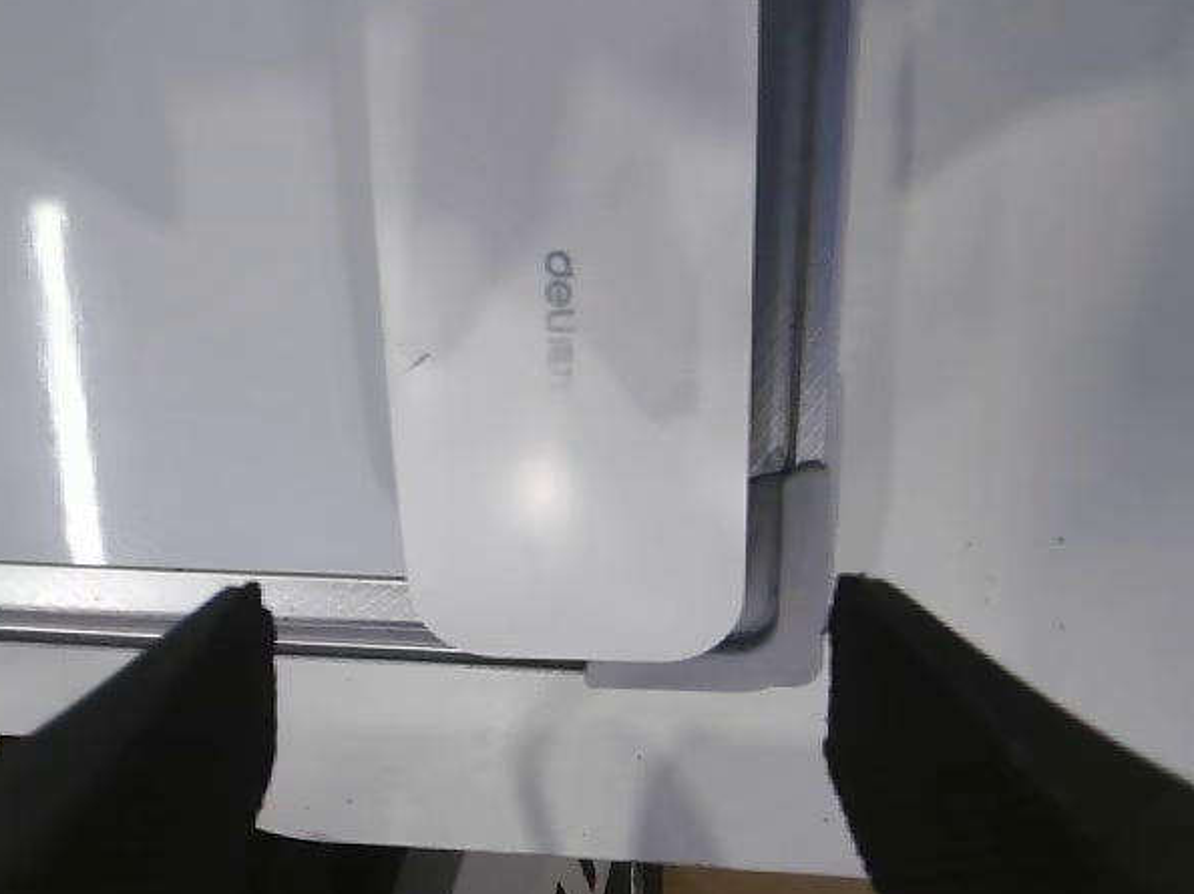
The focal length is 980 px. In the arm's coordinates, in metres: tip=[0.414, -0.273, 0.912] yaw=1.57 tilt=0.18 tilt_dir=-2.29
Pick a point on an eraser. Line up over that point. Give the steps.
Eraser: pixel (559, 294)
Spot straight below the gripper: (582, 489)
Gap right in the picture ≈ -0.004 m
Gap up in the picture ≈ 0.034 m
Picture right, in the arm's axes = (cos(yaw), sin(yaw)) = (cos(1.57), sin(1.57)) = (0.001, 1.000)
Picture up, in the arm's axes = (-sin(yaw), cos(yaw)) = (-1.000, 0.001)
Move = gap right × picture right + gap up × picture up = -0.004 × (0.001, 1.000) + 0.034 × (-1.000, 0.001) = (-0.034, -0.004) m
Goal = tip + move = (0.414, -0.273) + (-0.034, -0.004) = (0.380, -0.277) m
Distance to move = √((-0.034)² + (-0.004)²) = 0.034 m
Lined up already (within 0.02 m)? 0.034 ≥ 0.02, so no
